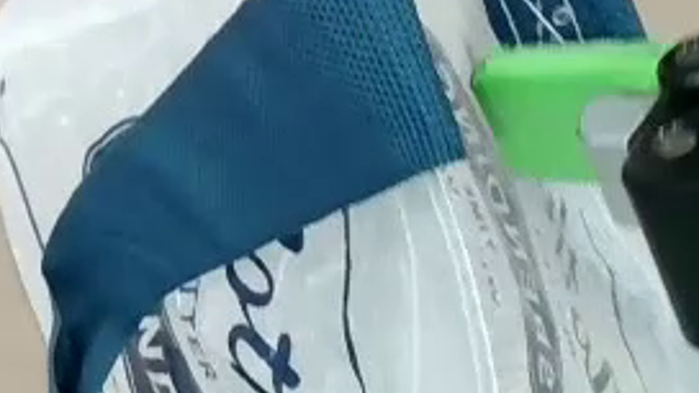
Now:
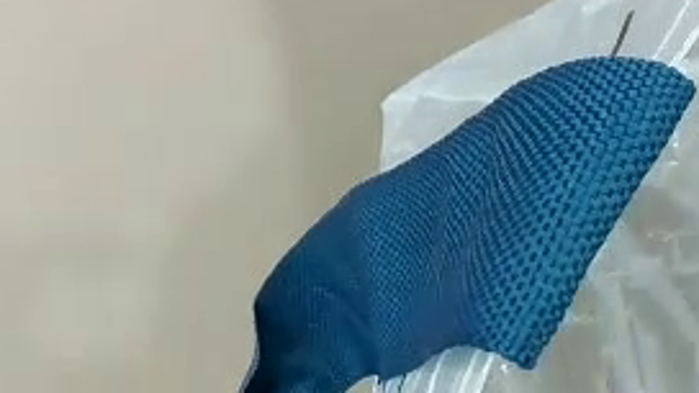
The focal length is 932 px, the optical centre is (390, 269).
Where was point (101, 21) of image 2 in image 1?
out of view
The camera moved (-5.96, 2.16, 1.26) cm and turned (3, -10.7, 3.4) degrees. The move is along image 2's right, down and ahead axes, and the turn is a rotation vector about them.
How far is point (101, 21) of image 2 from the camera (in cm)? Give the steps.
In image 1: out of view, so can't triangulate
Depth by eye ≈ 39.4 cm
